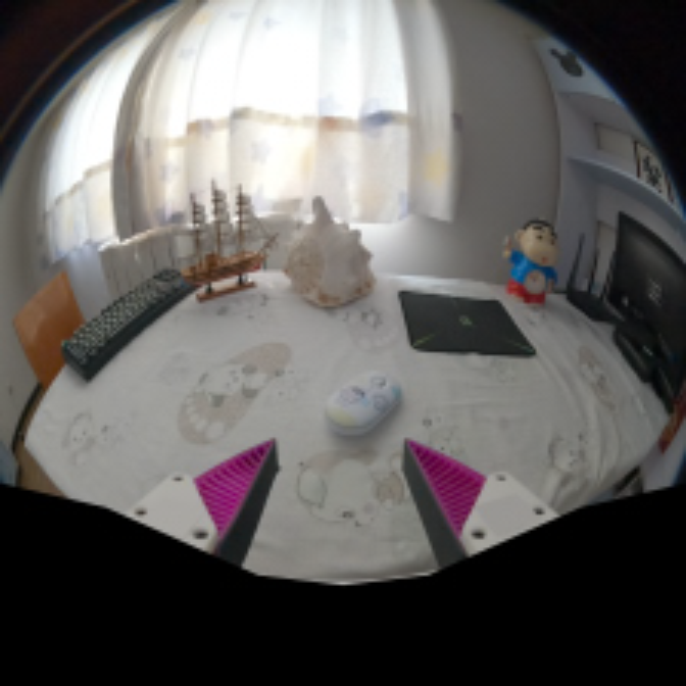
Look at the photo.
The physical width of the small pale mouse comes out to 5.4 cm.
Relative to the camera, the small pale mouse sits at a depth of 27.5 cm.
